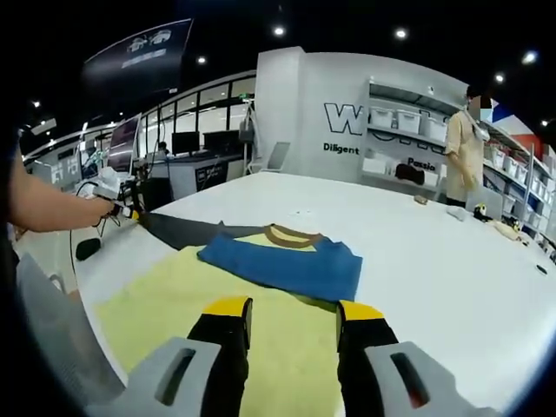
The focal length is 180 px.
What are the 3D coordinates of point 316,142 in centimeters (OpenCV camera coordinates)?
(41.7, -112.0, 254.5)

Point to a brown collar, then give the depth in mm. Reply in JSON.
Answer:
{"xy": [291, 234], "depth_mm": 425}

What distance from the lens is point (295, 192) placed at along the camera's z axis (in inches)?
30.70

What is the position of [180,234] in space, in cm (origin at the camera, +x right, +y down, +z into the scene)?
(-26.7, 4.1, 39.7)

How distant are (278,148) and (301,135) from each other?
1.778 feet

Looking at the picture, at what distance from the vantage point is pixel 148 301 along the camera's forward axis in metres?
0.205

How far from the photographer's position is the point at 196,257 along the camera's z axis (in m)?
0.324

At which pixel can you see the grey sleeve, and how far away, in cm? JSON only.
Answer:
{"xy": [178, 230], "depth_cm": 41.7}

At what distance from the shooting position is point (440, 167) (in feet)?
5.297

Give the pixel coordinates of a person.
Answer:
(465, 148)

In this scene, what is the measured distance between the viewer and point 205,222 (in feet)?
1.532

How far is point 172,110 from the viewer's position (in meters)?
3.786

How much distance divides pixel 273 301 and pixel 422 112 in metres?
2.957

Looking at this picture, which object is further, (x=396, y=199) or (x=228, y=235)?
(x=396, y=199)

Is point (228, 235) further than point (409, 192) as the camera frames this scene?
No

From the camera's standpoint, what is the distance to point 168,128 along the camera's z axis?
158.55 inches

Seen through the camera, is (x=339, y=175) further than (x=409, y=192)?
Yes

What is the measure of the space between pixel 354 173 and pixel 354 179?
90 millimetres

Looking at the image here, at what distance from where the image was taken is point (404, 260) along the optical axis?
1.133 feet

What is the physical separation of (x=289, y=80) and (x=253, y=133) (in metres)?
0.974
